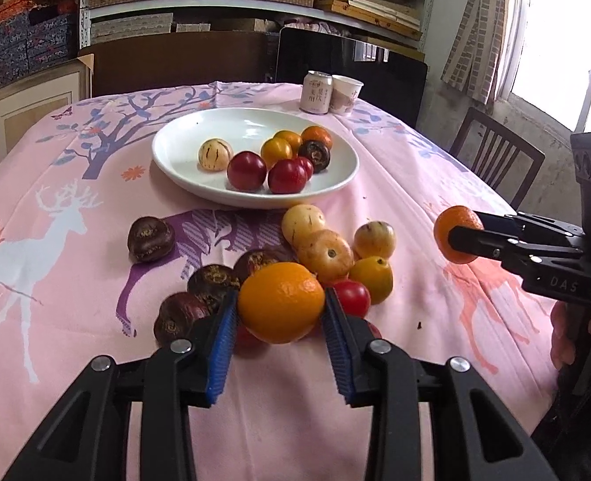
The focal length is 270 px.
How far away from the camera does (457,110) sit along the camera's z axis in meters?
1.295

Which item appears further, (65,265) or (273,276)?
(65,265)

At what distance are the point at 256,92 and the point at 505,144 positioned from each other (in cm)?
88.6

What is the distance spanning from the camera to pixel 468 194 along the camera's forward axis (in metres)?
0.390

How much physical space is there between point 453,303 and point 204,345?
0.225 m

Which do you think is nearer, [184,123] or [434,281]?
[434,281]

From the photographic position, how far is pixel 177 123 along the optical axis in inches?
12.79

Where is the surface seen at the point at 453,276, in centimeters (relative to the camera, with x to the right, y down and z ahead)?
(16.3, 3.8, 24.2)

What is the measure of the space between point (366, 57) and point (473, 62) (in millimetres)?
635

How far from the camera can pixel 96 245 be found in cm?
19.5

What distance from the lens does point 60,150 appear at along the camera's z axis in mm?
289

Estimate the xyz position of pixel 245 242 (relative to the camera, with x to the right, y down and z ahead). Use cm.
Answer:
(-4.3, 0.2, 23.4)

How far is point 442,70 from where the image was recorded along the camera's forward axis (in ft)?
4.143

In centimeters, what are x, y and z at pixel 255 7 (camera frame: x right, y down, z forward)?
(-16.7, -107.5, 90.0)

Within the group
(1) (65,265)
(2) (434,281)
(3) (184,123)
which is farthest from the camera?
(3) (184,123)

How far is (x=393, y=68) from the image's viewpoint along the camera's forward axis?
123.7 cm

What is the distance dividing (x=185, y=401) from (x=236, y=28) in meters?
1.452

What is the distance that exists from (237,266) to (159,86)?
3.929ft

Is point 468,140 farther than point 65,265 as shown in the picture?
Yes

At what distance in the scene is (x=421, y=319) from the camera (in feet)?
0.660

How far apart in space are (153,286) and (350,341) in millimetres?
162

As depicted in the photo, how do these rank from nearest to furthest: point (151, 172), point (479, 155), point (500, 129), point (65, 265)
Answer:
point (65, 265), point (151, 172), point (500, 129), point (479, 155)

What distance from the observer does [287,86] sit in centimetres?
67.3
